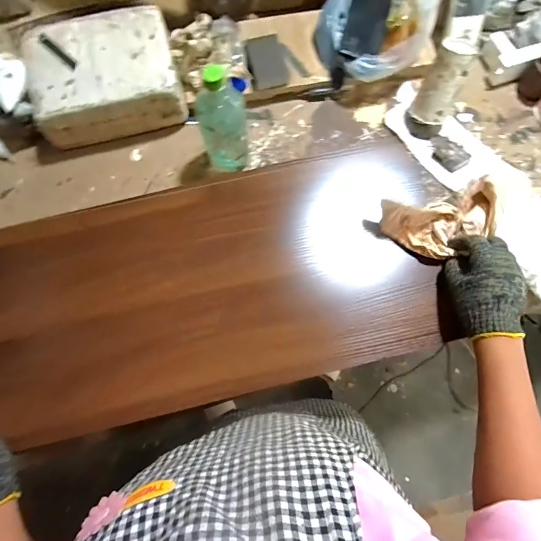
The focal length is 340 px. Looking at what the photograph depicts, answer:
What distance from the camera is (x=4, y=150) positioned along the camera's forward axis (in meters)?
0.68

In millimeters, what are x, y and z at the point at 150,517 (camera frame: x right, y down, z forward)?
(-90, 186, 251)

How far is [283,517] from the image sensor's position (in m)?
0.22

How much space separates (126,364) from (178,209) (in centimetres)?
24.4

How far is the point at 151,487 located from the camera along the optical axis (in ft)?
0.91

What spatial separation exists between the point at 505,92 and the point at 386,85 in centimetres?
25.9

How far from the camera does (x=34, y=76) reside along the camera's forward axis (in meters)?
0.61

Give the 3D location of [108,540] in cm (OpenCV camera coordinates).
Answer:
(-11.6, 19.4, 24.0)

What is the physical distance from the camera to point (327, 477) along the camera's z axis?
0.828ft

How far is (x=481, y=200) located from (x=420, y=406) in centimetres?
112.1

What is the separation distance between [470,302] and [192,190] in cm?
42.7

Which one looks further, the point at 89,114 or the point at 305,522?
the point at 89,114

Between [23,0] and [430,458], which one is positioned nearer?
[23,0]

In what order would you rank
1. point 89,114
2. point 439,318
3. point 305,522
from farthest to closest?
1. point 89,114
2. point 439,318
3. point 305,522

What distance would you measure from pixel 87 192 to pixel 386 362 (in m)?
1.22

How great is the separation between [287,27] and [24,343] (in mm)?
768

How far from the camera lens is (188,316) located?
1.658 ft

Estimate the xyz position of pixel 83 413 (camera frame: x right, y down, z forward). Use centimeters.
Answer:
(-26.0, 19.9, 47.0)

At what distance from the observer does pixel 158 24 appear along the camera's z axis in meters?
0.63

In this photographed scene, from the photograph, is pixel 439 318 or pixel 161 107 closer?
pixel 439 318

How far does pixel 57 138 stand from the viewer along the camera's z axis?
645 millimetres

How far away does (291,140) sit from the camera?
0.70 m

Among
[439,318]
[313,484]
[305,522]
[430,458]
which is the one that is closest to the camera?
[305,522]
